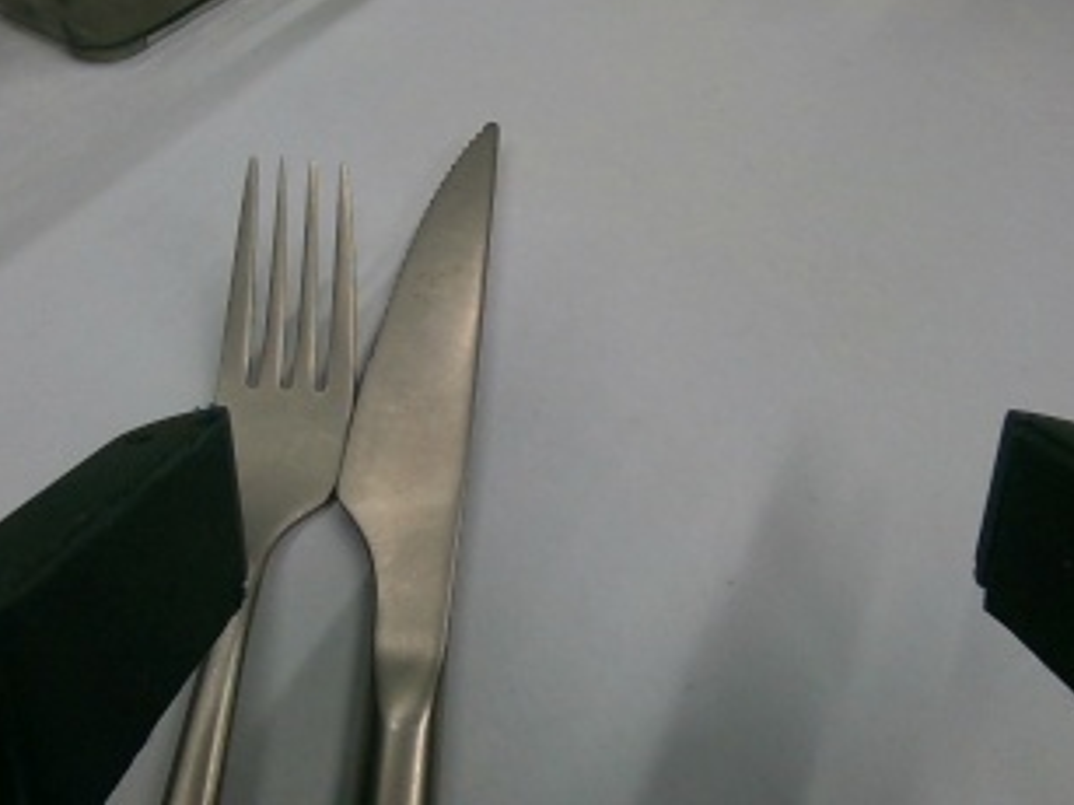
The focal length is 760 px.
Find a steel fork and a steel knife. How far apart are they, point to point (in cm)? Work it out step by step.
Steel fork: at (288, 442), depth: about 13.0 cm
Steel knife: at (425, 369), depth: about 14.0 cm
Gap across the image: about 2.5 cm
Depth gap = 14.0 - 13.0 = 1.0 cm
Distance = sqrt(gap across the image^2 + depth gap^2) = sqrt(2.5^2 + 1.0^2) = 2.7 cm
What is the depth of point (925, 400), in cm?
15.2
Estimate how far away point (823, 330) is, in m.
0.160
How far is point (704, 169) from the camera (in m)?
0.186
